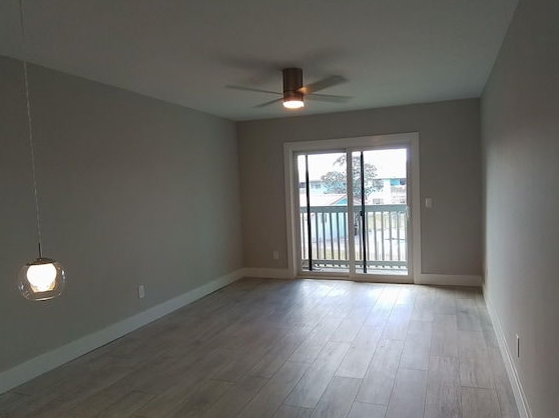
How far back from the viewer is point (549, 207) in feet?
5.66

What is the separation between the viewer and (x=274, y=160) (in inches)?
238

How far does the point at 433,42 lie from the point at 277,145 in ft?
10.6

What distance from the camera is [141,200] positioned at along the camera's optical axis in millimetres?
4267

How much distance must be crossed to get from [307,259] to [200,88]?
10.1 ft

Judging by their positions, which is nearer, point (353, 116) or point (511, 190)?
point (511, 190)

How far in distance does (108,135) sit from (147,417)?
98.6 inches

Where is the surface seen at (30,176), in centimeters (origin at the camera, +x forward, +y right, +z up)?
(313, -185, 24)

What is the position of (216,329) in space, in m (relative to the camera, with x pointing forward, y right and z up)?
(4.02, -0.61, -1.17)

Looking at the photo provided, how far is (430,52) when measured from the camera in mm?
3239

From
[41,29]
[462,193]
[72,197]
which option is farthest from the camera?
[462,193]

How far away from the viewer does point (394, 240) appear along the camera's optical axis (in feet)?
18.5

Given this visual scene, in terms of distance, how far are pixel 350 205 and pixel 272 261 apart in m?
1.43

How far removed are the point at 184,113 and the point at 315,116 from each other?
5.93 feet

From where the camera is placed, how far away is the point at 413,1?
2.34 m

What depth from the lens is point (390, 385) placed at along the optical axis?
9.02 feet

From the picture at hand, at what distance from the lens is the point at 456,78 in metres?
4.06

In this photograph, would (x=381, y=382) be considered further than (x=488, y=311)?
No

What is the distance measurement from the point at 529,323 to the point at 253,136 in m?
4.62

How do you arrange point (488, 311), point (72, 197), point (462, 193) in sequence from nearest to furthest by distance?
point (72, 197), point (488, 311), point (462, 193)

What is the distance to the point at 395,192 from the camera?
220 inches

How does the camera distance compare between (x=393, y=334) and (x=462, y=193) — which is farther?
(x=462, y=193)

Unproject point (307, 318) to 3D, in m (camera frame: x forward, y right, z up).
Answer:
(4.22, 0.28, -1.12)
